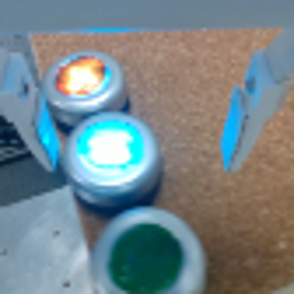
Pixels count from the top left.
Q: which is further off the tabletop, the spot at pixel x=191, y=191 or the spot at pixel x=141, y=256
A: It's the spot at pixel x=141, y=256.
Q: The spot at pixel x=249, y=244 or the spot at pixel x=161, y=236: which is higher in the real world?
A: It's the spot at pixel x=161, y=236.
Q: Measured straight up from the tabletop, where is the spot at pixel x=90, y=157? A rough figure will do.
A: It's 0.04 metres up.
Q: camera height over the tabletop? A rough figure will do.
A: It's 0.25 metres up.
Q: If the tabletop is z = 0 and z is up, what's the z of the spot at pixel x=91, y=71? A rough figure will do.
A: It's 0.04 metres up.
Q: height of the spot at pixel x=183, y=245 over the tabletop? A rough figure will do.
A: Its height is 0.03 metres.
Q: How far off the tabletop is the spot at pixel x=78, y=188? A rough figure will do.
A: Its height is 0.03 metres.
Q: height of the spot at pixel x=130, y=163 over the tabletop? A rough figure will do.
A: It's 0.04 metres up.
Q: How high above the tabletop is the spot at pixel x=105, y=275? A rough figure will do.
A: It's 0.03 metres up.
